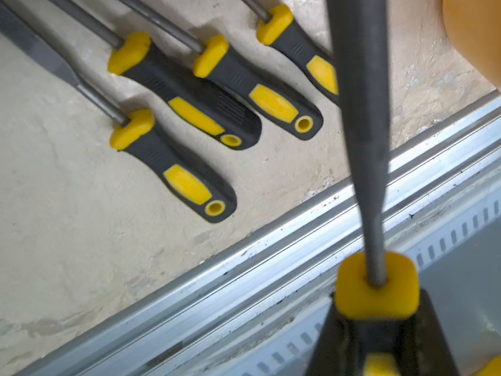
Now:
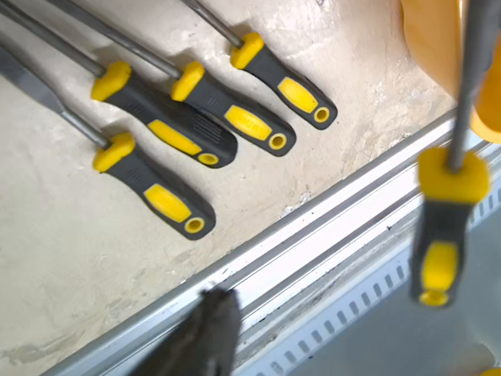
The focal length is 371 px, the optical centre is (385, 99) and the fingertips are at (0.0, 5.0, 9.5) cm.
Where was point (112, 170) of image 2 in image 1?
[131, 148]
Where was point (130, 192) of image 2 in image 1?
[148, 172]
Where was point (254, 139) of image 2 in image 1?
[279, 121]
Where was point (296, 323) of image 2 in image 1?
[313, 306]
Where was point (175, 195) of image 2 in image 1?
[195, 177]
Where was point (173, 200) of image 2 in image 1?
[193, 181]
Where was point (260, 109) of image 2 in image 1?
[286, 90]
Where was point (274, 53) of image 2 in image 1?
[304, 28]
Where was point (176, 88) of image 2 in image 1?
[198, 63]
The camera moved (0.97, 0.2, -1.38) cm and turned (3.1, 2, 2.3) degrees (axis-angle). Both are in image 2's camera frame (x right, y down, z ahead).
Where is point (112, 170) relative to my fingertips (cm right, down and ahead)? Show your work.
Same point in image 1: (131, 148)
Lens distortion: small, but non-square pixels can throw off triangulation
Depth by eye ≈ 14.4 cm
Right of the camera ≈ -10.6 cm
Down from the camera ≈ 2.6 cm
From the fingertips = (right, down, depth) - fingertips = (-10.6, 2.6, 14.4) - (0.0, 5.0, 9.5) = (-10.6, -2.4, 4.9) cm
Would the fingertips close on that exact spot? no
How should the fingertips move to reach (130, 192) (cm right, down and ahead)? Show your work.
Same point in image 1: (148, 172)
Lens distortion: small, but non-square pixels can throw off triangulation
Depth by eye ≈ 16.2 cm
Right of the camera ≈ -11.1 cm
Down from the camera ≈ 3.8 cm
From the fingertips = (right, down, depth) - fingertips = (-11.1, 3.8, 16.2) - (0.0, 5.0, 9.5) = (-11.1, -1.2, 6.7) cm
Would the fingertips close on that exact spot? no
